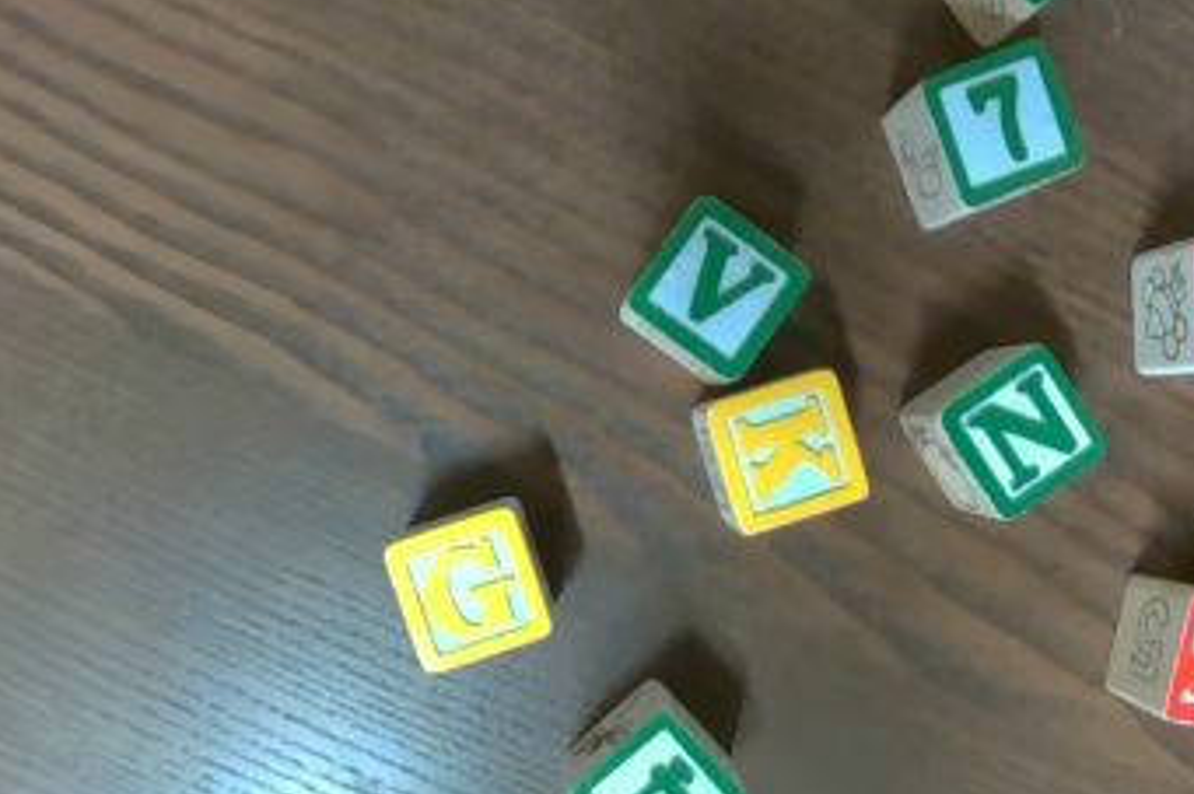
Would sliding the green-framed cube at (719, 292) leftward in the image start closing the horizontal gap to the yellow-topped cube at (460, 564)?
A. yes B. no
A. yes
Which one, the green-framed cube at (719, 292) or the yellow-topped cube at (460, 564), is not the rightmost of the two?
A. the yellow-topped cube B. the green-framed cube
A. the yellow-topped cube
